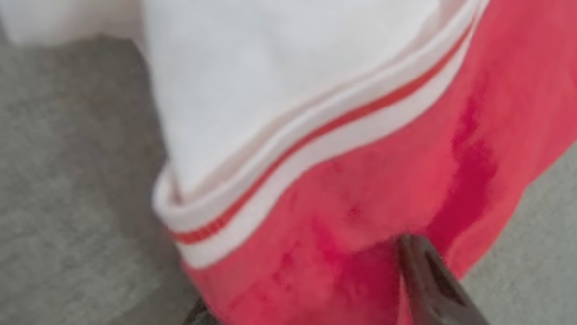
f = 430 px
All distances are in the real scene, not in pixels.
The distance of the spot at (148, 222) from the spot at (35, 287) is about 2 centimetres.
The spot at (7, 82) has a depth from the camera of 7 centimetres.
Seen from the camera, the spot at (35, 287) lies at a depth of 8 centimetres.
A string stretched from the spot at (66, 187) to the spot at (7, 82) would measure 2 centimetres.
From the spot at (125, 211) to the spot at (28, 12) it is 4 centimetres.
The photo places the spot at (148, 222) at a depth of 8 centimetres.
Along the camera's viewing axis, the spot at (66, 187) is 8 centimetres out.
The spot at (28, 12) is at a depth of 8 centimetres.
